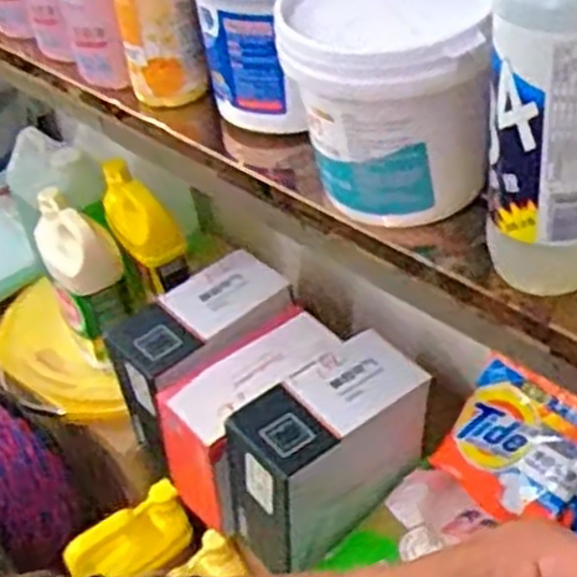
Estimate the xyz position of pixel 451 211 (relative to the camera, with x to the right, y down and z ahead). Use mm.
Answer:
(96, -45, 531)

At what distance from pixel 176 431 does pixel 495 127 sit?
2.011ft

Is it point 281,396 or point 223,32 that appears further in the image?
point 281,396

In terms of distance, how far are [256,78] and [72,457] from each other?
2.283ft

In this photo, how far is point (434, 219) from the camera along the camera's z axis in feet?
1.744

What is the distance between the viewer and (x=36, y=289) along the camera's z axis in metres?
1.288

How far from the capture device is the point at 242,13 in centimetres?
55.7

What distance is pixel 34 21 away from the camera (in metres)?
0.752

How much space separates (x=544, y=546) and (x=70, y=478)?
2.993ft

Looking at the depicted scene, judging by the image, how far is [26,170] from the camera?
1.190 metres

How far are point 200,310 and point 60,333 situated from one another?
29.8cm

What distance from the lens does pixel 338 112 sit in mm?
483

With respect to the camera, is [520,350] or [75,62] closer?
[520,350]

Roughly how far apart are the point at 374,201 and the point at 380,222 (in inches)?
0.63

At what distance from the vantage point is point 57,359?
3.892ft

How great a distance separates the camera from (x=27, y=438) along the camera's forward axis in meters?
1.156

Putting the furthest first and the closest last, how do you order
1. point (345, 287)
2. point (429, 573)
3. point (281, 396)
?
1. point (345, 287)
2. point (281, 396)
3. point (429, 573)

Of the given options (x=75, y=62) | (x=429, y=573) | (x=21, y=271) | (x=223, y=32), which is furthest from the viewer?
(x=21, y=271)

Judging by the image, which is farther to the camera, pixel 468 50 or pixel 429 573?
pixel 468 50

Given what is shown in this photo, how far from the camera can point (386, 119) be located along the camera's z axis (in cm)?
47.5

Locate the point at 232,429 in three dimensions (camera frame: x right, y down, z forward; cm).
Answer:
(-5.3, 13.5, 90.9)

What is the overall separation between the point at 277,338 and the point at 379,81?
581 mm

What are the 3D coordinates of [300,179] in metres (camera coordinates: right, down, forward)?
(0.008, -0.072, 0.594)
